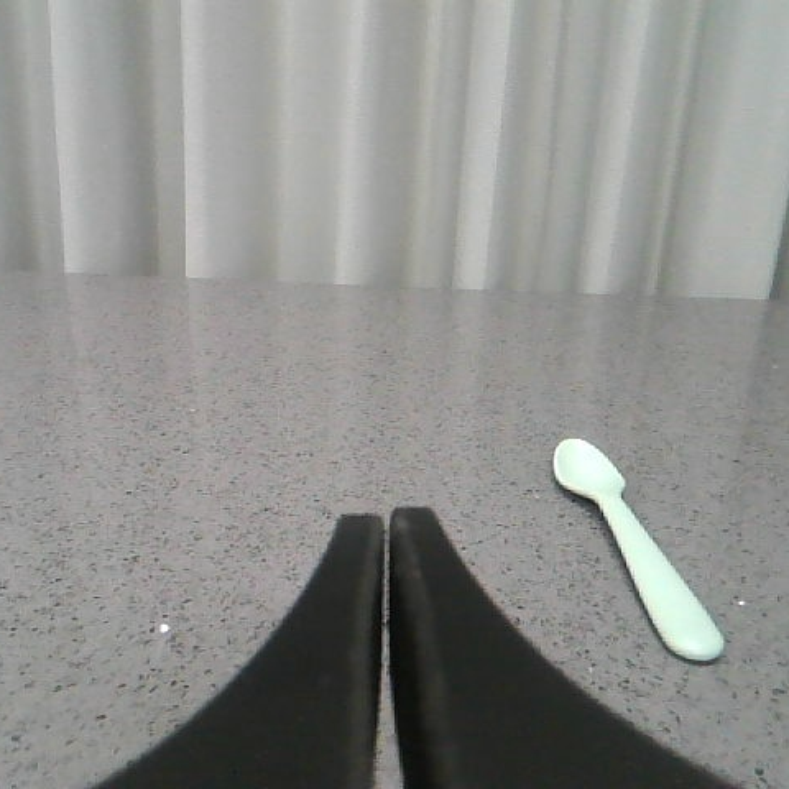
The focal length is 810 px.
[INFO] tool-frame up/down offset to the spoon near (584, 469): down: 12.9 cm
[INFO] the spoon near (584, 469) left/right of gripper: right
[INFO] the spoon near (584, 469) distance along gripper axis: 25.5 cm
